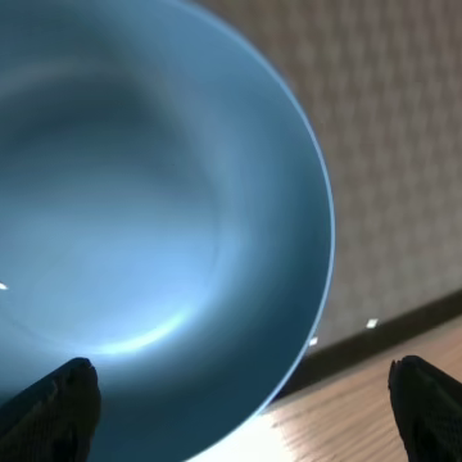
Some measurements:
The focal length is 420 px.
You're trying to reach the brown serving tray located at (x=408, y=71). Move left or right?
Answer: right
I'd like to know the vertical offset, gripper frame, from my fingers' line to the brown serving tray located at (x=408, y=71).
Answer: up 4.8 centimeters
